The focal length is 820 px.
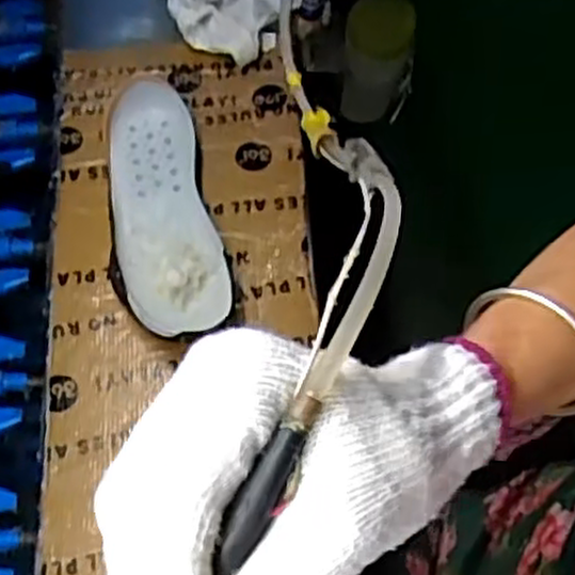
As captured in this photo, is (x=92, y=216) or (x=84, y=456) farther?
(x=92, y=216)

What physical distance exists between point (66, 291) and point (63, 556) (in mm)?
231

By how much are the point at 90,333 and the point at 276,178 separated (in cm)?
22.4

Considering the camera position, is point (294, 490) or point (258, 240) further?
point (258, 240)

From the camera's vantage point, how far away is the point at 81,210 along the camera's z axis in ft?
2.44

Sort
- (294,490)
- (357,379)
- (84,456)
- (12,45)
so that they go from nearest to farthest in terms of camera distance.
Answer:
(294,490) < (357,379) < (84,456) < (12,45)

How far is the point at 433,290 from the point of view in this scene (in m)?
1.56

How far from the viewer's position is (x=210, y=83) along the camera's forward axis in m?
0.82

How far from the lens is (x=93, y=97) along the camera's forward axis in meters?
0.81

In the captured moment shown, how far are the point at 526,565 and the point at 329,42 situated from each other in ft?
2.08

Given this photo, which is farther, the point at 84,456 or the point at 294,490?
the point at 84,456

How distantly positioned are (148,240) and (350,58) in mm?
322

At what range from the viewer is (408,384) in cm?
27.4

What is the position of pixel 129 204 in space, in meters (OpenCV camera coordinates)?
(-0.141, -0.073, 0.732)

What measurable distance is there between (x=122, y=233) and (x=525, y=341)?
473 mm

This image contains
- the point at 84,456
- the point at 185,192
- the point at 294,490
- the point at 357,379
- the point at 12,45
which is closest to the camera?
the point at 294,490

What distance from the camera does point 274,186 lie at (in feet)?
2.53

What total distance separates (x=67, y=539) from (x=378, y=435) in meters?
0.44

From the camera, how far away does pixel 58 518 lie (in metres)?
0.62

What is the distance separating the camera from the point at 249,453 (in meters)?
0.23

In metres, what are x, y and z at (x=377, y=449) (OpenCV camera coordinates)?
(0.026, 0.048, 0.242)

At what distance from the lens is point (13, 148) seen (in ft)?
2.71

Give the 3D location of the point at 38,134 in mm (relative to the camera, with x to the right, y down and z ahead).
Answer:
(-250, -151, 825)
